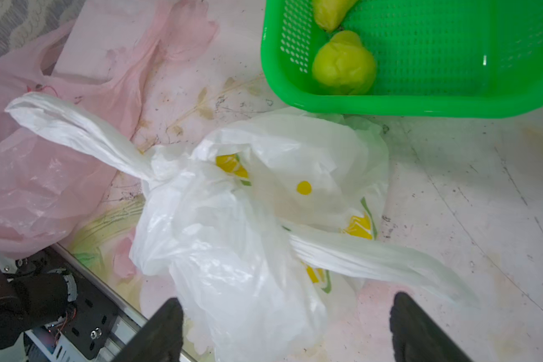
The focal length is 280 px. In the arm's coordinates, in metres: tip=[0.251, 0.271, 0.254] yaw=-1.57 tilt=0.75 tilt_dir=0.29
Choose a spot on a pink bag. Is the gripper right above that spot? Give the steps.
Pink bag: pixel (30, 187)
Where the gripper would land: (320, 274)
Error right in the picture ~ -0.353 m
Error up in the picture ~ 0.066 m
Picture right, in the arm's axes = (cos(yaw), sin(yaw)) = (cos(-1.57), sin(-1.57)) = (0.001, -1.000)
Picture up, in the arm's axes = (-sin(yaw), cos(yaw)) = (1.000, 0.001)
Move = error right * picture right + error up * picture up = -0.353 * (0.001, -1.000) + 0.066 * (1.000, 0.001) = (0.066, 0.353) m
Target = tip + move = (0.251, 0.271) + (0.066, 0.353) = (0.317, 0.624) m
Distance to move = sqrt(0.066**2 + 0.353**2) = 0.359 m
Lined up (within 0.02 m)? 0.359 >= 0.02, so no
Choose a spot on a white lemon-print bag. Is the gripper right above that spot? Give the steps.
White lemon-print bag: pixel (263, 208)
Where the gripper would land: (320, 274)
Error right in the picture ~ -0.030 m
Error up in the picture ~ 0.037 m
Picture right, in the arm's axes = (cos(yaw), sin(yaw)) = (cos(-1.57), sin(-1.57)) = (0.001, -1.000)
Picture up, in the arm's axes = (-sin(yaw), cos(yaw)) = (1.000, 0.001)
Move = error right * picture right + error up * picture up = -0.030 * (0.001, -1.000) + 0.037 * (1.000, 0.001) = (0.037, 0.030) m
Target = tip + move = (0.251, 0.271) + (0.037, 0.030) = (0.288, 0.301) m
Distance to move = sqrt(0.037**2 + 0.030**2) = 0.048 m
Lined up (within 0.02 m)? 0.048 >= 0.02, so no
